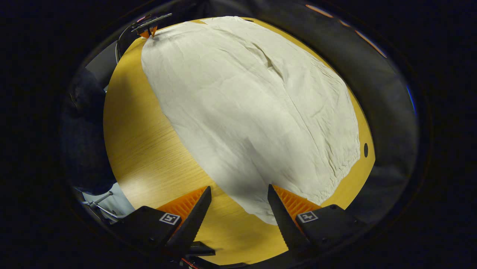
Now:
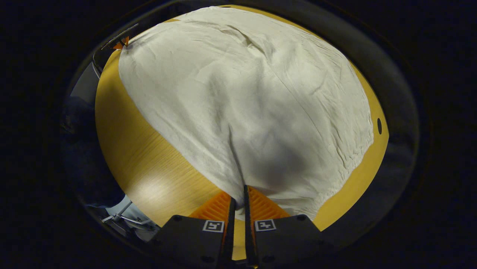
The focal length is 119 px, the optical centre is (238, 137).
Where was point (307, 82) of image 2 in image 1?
[310, 106]
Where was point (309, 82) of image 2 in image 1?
[312, 105]
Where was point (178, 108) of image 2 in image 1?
[204, 109]
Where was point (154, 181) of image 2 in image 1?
[160, 174]
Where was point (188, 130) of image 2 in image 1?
[211, 130]
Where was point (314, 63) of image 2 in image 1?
[318, 90]
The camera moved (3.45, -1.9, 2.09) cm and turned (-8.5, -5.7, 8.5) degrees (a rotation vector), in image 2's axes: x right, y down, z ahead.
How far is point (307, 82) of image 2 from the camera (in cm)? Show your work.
Same point in image 1: (310, 106)
Lens distortion: too large to triangulate
Depth by eye ≈ 13.0 cm
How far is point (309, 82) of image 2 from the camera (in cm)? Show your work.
Same point in image 1: (312, 105)
Lens distortion: too large to triangulate
Depth by eye ≈ 13.0 cm
